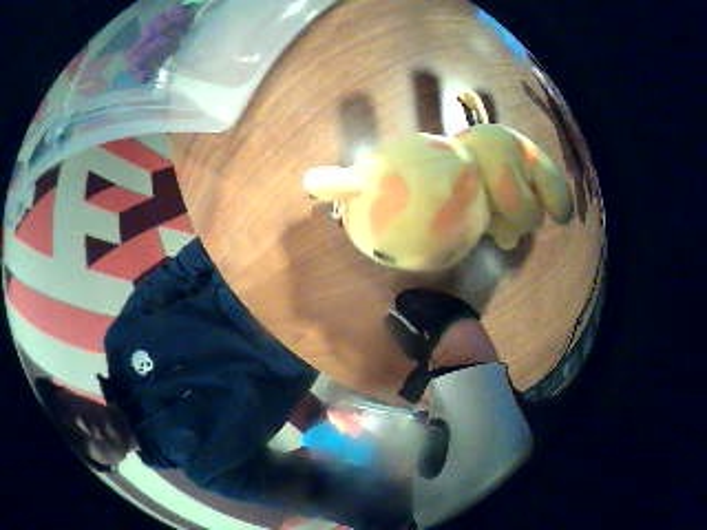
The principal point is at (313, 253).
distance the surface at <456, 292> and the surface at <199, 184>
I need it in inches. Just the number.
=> 9.8
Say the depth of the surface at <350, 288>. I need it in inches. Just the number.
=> 5.0
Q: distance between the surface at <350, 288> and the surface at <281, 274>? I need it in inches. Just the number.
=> 2.4
